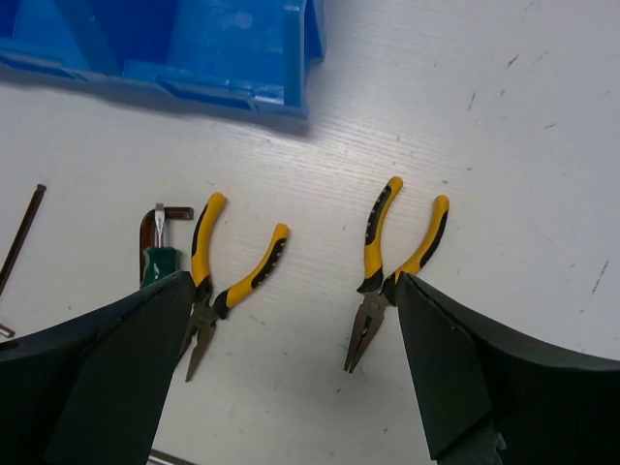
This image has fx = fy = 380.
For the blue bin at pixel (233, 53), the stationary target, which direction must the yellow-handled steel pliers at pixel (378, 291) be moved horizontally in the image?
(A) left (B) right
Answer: A
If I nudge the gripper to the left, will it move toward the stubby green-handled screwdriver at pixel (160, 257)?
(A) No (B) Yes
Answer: B
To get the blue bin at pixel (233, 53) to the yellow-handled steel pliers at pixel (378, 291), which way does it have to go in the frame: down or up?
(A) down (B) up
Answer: A
